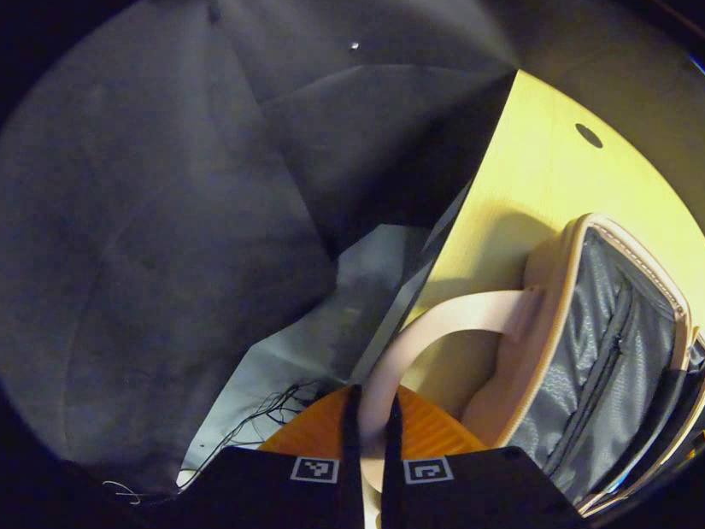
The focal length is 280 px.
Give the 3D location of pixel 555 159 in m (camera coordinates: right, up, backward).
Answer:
(0.235, 0.145, -0.239)

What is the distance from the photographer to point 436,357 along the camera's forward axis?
6.54 inches

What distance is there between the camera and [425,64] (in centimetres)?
31.2

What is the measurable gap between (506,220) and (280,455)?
0.778ft

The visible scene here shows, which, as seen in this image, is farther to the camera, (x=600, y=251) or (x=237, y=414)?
(x=237, y=414)

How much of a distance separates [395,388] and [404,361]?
0.049ft

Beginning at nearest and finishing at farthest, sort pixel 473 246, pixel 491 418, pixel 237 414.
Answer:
pixel 491 418
pixel 473 246
pixel 237 414

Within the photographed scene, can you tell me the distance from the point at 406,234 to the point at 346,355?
0.524m

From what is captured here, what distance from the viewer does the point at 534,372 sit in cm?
10.1

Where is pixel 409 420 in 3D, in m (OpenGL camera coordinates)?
(0.022, -0.073, -0.094)

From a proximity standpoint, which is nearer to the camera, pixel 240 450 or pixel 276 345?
pixel 240 450

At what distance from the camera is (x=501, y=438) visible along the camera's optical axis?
9.3 cm

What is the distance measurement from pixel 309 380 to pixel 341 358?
0.453 ft

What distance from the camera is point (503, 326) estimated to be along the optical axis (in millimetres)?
132

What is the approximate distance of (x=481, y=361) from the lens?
16.4 centimetres

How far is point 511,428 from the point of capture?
0.094 meters

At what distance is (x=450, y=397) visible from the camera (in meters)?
0.158

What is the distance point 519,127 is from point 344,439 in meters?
0.375

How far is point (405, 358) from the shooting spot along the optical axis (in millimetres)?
117

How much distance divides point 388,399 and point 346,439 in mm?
32

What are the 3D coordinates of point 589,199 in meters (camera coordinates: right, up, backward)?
(0.271, 0.088, -0.223)

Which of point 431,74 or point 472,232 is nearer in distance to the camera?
point 472,232

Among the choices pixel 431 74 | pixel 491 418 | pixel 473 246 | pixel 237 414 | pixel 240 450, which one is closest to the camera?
pixel 240 450
